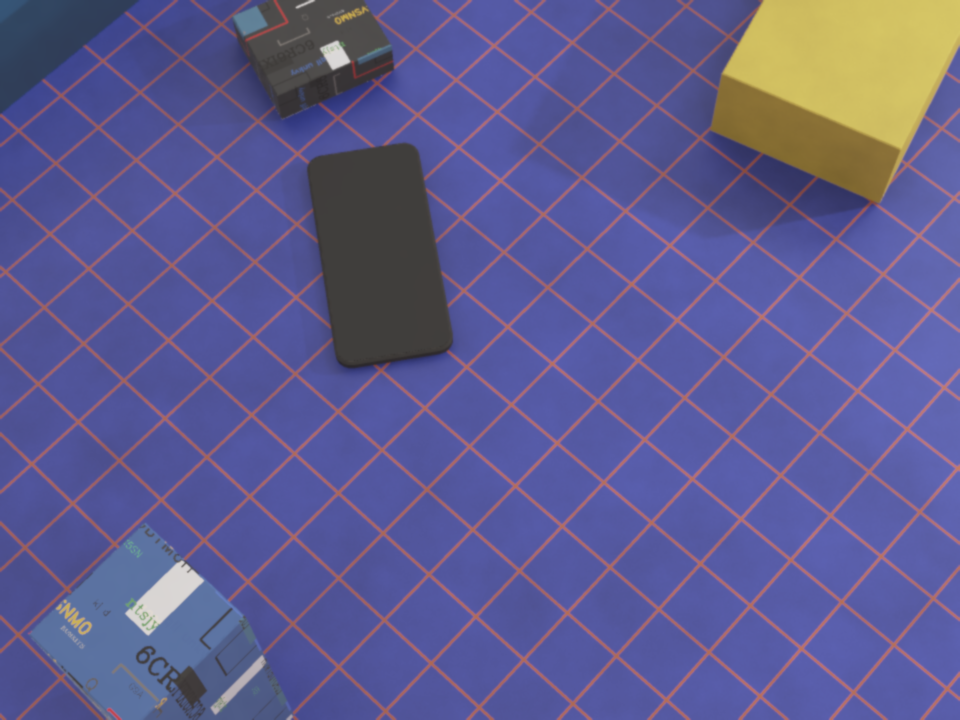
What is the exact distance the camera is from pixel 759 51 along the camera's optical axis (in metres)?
1.061

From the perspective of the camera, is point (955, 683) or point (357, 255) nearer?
point (955, 683)

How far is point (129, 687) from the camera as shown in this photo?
765 millimetres

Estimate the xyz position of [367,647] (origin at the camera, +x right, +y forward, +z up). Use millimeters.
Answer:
(-64, 972, -164)

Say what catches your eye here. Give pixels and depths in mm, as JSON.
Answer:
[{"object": "box", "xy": [312, 49], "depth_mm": 1111}]

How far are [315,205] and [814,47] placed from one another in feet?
1.080

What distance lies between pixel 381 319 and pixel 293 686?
9.13 inches

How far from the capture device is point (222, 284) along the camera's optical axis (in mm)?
1072

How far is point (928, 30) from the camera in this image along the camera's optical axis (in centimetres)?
106.6

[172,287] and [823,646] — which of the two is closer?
[823,646]

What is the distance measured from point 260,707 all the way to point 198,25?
0.493 metres

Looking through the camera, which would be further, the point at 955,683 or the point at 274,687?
the point at 955,683

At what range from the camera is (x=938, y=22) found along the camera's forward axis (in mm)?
1068

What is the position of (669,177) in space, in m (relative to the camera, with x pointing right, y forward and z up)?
(0.123, 1.100, 0.118)

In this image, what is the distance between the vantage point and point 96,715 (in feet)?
3.144

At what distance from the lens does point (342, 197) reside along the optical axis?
1088 mm

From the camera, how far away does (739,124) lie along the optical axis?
42.99 inches

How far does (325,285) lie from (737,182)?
27.4cm
